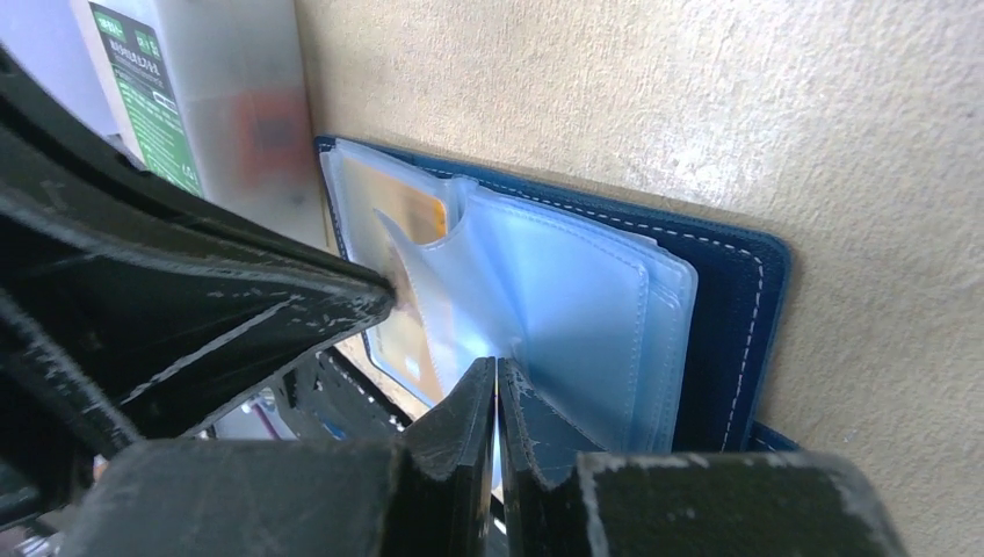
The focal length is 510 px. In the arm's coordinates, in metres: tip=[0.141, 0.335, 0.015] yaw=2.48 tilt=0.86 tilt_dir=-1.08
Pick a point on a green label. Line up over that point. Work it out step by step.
Green label: at (131, 43)
Where the gripper would land: (515, 362)
Gap right in the picture: about -0.136 m
Gap up in the picture: about 0.083 m
Picture right, in the arm's axes = (cos(yaw), sin(yaw)) = (cos(2.48), sin(2.48)) = (-0.789, 0.614)
Picture up, in the arm's axes = (-sin(yaw), cos(yaw)) = (-0.614, -0.789)
Move = gap right * picture right + gap up * picture up = -0.136 * (-0.789, 0.614) + 0.083 * (-0.614, -0.789) = (0.056, -0.149) m
New position = tip + move = (0.141, 0.335) + (0.056, -0.149) = (0.197, 0.186) m
Length of the move = sqrt(0.056^2 + (-0.149)^2) = 0.159 m
Lined up already (within 0.02 m)? 0.159 >= 0.02, so no
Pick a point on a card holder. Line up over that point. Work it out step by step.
Card holder: at (739, 258)
Where the gripper would land: (515, 362)
Gap right in the picture: about 0.057 m
Gap up in the picture: about 0.056 m
Picture right, in the arm's axes = (cos(yaw), sin(yaw)) = (cos(2.48), sin(2.48)) = (-0.789, 0.614)
Picture up, in the arm's axes = (-sin(yaw), cos(yaw)) = (-0.614, -0.789)
Move = gap right * picture right + gap up * picture up = 0.057 * (-0.789, 0.614) + 0.056 * (-0.614, -0.789) = (-0.079, -0.009) m
New position = tip + move = (0.141, 0.335) + (-0.079, -0.009) = (0.062, 0.326) m
Length of the move = sqrt((-0.079)^2 + (-0.009)^2) = 0.080 m
Lined up already (within 0.02 m)? 0.080 >= 0.02, so no
